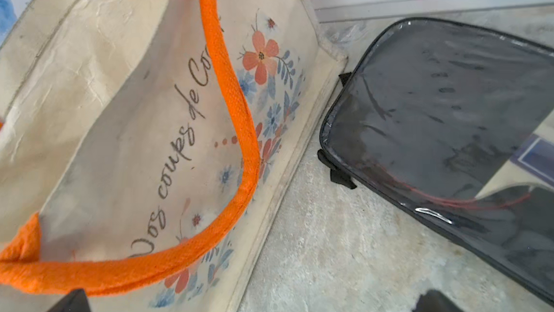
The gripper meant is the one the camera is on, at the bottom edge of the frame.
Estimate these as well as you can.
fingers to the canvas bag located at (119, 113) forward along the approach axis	87 mm
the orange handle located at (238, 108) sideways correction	left by 19 mm
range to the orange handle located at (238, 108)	224 mm
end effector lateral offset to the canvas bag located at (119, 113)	left by 74 mm
